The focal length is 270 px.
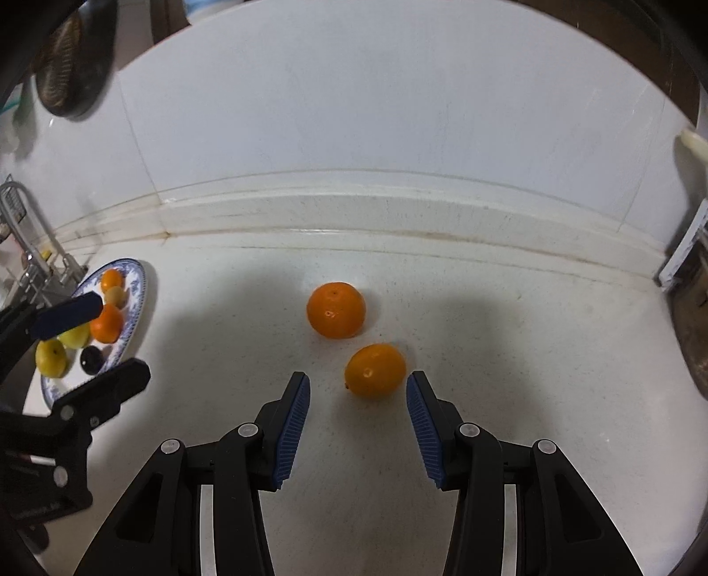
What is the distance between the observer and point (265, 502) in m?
0.125

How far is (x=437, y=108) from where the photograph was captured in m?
0.173

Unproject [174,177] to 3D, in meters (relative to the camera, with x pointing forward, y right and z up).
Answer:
(0.245, -0.218, 0.151)

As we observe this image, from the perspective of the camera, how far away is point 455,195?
230mm

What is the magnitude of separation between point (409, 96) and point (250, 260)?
0.690 ft

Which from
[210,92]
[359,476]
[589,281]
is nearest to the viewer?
[359,476]

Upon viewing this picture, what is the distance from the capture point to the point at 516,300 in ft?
0.692

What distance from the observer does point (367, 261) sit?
0.245m

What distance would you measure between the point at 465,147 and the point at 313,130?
0.134m

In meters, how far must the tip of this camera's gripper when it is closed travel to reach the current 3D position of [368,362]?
0.026

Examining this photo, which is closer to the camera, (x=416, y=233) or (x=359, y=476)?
(x=359, y=476)

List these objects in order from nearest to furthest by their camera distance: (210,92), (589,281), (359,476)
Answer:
(359,476) → (210,92) → (589,281)

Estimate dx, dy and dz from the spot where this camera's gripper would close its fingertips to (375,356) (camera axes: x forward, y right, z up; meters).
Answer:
(0.026, 0.009, 0.007)

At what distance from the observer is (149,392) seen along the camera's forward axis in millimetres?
167

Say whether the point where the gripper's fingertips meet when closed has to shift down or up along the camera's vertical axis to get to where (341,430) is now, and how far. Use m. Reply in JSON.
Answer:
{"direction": "down", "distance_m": 0.040}

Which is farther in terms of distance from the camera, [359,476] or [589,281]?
[589,281]

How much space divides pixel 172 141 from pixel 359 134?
206mm

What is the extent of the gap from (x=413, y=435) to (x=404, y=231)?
18.9cm

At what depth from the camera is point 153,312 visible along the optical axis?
219 mm

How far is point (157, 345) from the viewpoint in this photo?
0.640ft

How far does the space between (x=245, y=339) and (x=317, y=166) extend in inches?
6.61

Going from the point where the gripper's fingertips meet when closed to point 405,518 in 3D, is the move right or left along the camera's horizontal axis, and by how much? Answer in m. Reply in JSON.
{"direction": "right", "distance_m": 0.026}

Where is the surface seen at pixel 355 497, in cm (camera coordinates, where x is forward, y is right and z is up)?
(12.9, -0.2, -11.1)

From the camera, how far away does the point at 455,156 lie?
204 mm

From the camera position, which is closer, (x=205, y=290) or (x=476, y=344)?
(x=476, y=344)

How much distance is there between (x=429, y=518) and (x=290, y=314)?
175 millimetres

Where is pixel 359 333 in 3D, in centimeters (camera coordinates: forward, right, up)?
(19.9, 0.1, -2.1)
